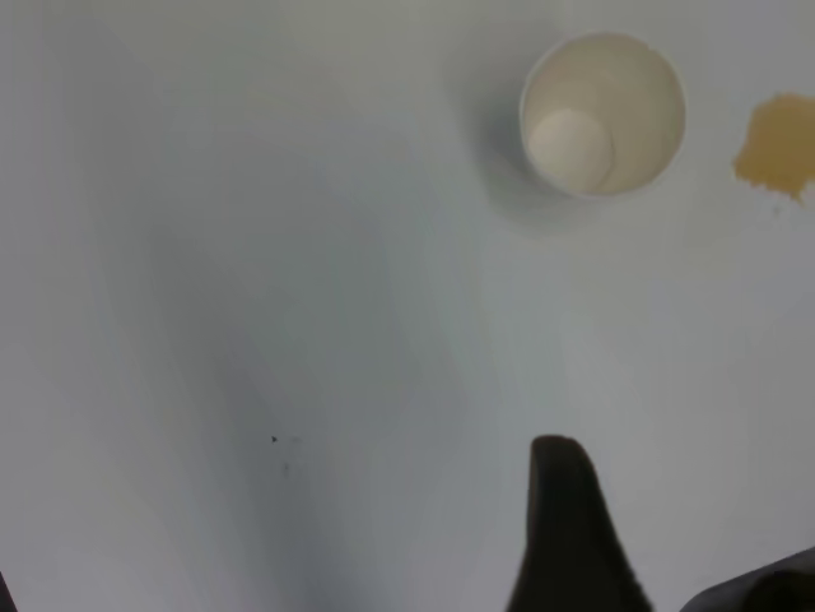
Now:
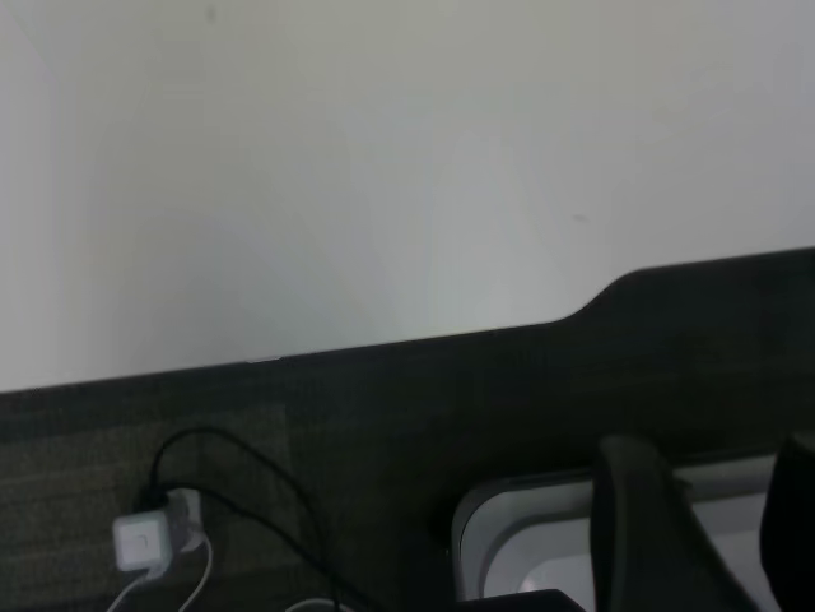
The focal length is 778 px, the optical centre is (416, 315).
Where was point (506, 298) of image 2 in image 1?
out of view
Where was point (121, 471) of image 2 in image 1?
out of view
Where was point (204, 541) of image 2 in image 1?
out of view
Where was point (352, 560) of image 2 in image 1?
out of view
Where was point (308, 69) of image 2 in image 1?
[378, 488]
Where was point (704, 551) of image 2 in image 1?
on the gripper
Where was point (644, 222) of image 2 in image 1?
[706, 543]
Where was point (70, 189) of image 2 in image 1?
out of view
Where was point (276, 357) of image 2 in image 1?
out of view
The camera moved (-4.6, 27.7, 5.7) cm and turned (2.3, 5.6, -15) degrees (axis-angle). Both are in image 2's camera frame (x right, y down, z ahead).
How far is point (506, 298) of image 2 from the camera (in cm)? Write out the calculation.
Same point in image 1: out of view, so can't triangulate
Depth ≈ 48.4 cm
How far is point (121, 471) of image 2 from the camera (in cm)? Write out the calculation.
Same point in image 1: out of view, so can't triangulate
Depth ≈ 127.8 cm
